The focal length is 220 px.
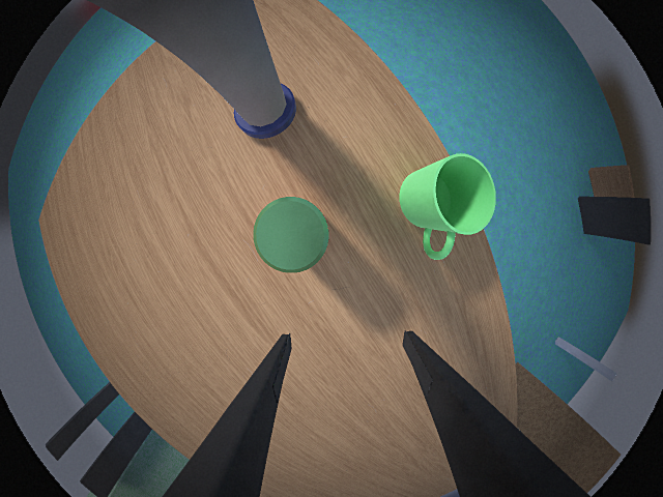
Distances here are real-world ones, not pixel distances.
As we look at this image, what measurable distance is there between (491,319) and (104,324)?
0.863 meters

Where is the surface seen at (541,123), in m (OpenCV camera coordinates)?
(1.503, -0.895, 0.914)

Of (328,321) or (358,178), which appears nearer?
(358,178)

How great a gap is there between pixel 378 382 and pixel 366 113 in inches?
17.52

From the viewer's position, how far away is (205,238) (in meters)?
0.301

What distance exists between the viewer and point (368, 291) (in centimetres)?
32.1

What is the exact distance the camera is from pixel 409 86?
0.887 m

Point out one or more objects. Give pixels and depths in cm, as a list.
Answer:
- mug (454, 196): 28.9 cm
- can (290, 234): 18.4 cm

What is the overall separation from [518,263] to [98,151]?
1.866 meters

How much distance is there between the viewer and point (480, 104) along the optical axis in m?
0.901

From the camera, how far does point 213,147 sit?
0.923ft

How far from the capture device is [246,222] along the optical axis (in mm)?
300

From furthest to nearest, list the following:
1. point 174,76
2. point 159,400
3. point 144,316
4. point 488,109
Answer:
point 488,109 > point 159,400 > point 144,316 > point 174,76

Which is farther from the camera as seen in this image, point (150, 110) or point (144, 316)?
point (144, 316)

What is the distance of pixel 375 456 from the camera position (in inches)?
15.47

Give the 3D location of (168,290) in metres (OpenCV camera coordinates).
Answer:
(-0.282, 0.072, 0.311)

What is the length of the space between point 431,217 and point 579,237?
216.6 cm

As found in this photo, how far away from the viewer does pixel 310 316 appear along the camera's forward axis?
1.063 ft
